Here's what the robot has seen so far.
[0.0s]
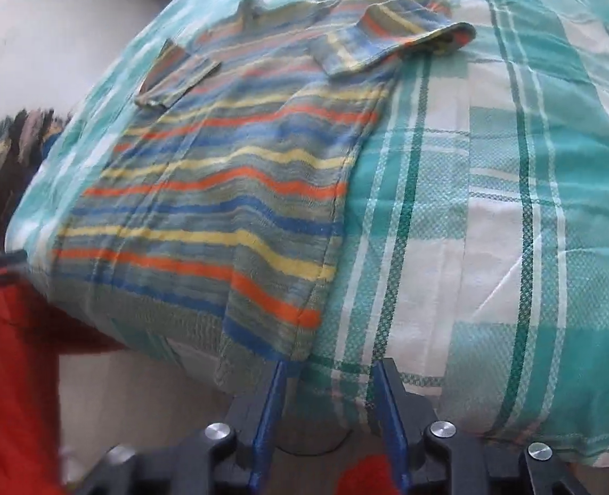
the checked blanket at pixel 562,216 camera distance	6 inches
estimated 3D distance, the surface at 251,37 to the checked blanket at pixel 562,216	18 inches
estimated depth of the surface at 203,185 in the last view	11 inches
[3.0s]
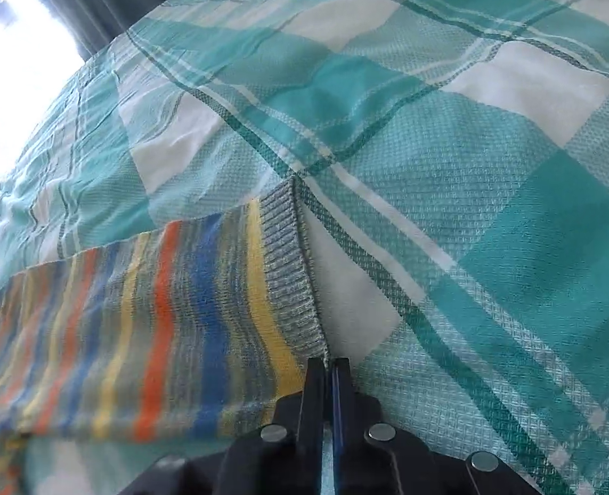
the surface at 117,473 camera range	4 inches
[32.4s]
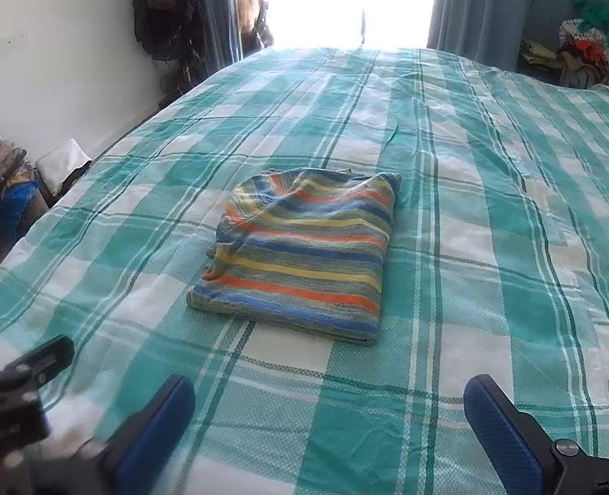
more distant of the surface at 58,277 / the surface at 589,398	The surface at 58,277
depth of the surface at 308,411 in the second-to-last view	3 inches
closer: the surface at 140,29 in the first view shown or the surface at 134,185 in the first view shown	The surface at 134,185 in the first view shown
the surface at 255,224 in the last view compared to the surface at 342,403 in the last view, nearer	The surface at 342,403 in the last view
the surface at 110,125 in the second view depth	13 inches
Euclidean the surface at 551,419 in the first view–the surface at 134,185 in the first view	17 inches
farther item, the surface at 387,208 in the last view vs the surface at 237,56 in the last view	The surface at 237,56 in the last view
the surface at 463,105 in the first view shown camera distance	9 inches
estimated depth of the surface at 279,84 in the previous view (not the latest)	8 inches
